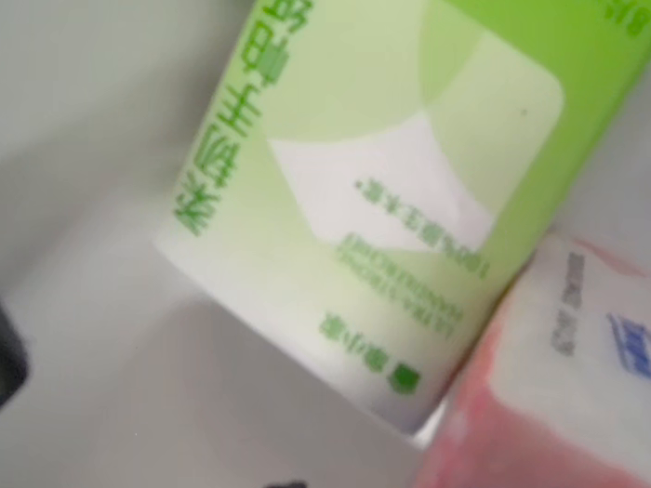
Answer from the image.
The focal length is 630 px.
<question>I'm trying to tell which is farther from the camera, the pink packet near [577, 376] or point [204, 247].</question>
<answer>Point [204, 247]</answer>
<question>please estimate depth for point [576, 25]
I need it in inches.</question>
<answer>3.0 in</answer>
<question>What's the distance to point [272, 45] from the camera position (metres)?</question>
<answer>0.092 m</answer>
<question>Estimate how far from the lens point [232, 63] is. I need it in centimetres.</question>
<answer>9.6 cm</answer>
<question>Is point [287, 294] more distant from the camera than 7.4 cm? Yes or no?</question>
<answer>Yes</answer>
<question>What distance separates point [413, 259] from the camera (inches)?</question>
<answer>3.6 in</answer>
